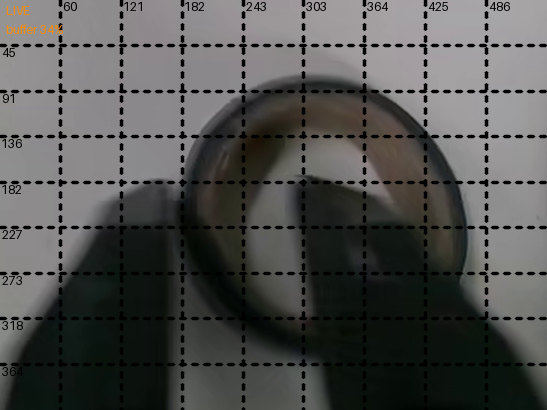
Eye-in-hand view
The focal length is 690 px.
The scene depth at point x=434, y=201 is 107 millimeters.
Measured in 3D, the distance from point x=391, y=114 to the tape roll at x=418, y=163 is 8 millimeters.
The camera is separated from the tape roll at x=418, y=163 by 106 millimeters.
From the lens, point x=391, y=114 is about 106 millimeters away.
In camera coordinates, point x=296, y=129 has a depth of 107 millimeters.
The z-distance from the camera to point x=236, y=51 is 112 millimeters.
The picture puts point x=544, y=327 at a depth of 112 millimeters.
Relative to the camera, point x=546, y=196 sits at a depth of 117 millimeters.
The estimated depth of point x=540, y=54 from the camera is 123 millimeters.
